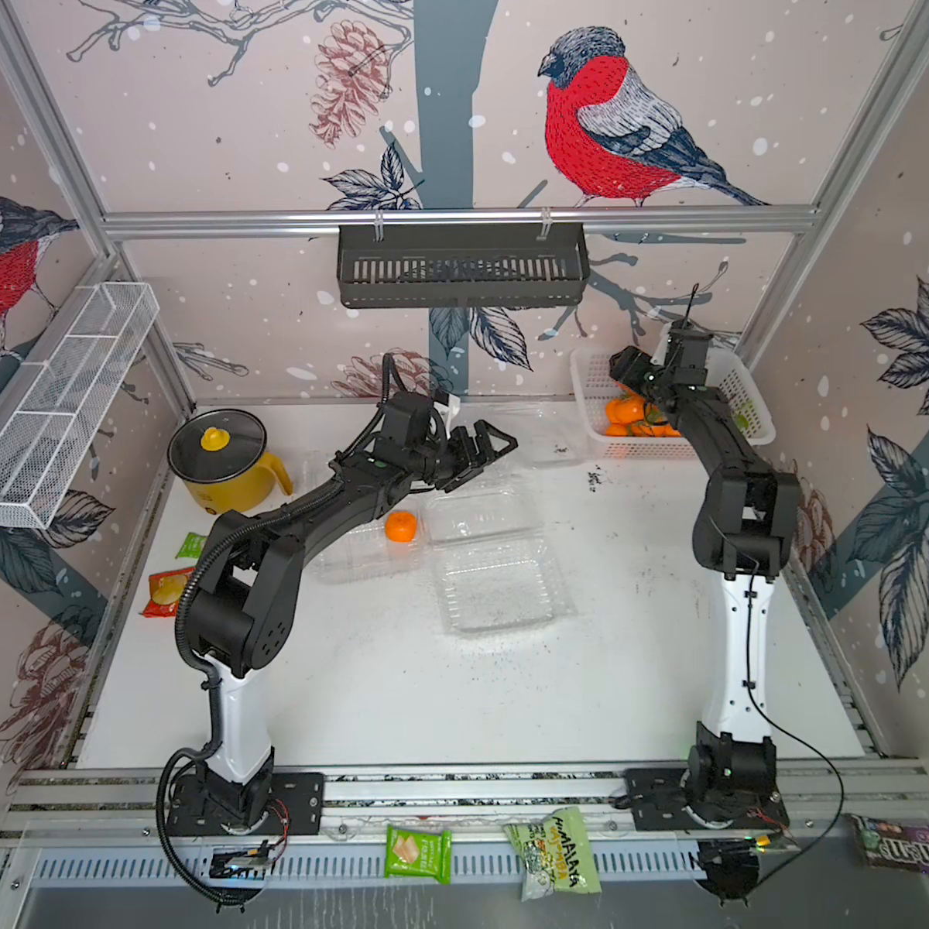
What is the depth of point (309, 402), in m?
1.264
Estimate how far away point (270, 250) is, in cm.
101.5
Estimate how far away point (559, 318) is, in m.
1.138
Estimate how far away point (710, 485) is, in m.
0.693
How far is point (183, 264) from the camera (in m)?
1.019
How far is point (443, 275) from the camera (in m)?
1.074
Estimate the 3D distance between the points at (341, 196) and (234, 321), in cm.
34.8
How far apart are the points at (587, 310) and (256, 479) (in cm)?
71.3
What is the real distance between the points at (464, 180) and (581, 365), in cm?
44.4
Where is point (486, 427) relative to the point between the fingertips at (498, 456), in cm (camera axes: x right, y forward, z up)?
-2.8, -8.1, 4.3
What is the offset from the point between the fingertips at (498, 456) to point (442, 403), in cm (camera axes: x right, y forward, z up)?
-9.0, -2.6, 8.1
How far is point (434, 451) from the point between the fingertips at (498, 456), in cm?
15.4
